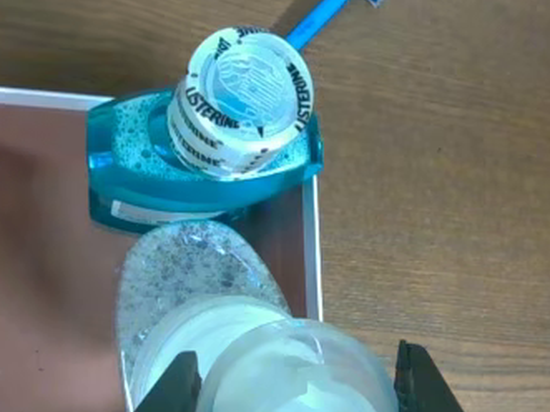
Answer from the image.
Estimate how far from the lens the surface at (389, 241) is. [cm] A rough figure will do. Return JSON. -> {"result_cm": 33}
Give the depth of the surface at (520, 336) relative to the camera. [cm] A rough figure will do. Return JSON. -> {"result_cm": 35}
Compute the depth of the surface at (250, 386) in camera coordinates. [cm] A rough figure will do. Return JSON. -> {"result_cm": 8}
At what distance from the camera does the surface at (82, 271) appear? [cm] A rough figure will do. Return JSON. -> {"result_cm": 27}
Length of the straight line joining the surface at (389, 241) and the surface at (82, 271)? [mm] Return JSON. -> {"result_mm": 177}
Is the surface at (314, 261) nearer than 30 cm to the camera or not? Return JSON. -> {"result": true}
